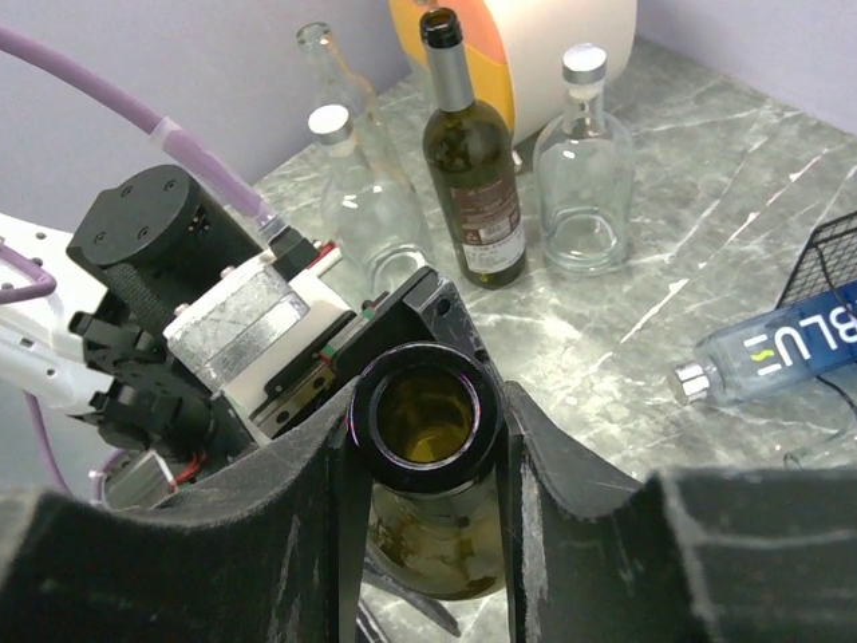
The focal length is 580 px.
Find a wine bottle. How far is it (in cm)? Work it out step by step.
Location: (468, 141)
Opposite edges: (426, 160), (509, 136)
Size in the image = √((509 - 426)² + (160 - 136)²) = 86 px
Physical size ≈ 7.2 cm
Distance from the camera = focal length × physical size / size in the image = 580 × 7.2 / 86 = 48.6 cm
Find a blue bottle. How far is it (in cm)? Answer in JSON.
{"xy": [767, 354], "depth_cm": 45.5}
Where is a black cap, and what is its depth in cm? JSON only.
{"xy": [439, 27], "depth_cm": 39.3}
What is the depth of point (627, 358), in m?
0.559
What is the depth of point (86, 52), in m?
0.591
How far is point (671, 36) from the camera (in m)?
0.755
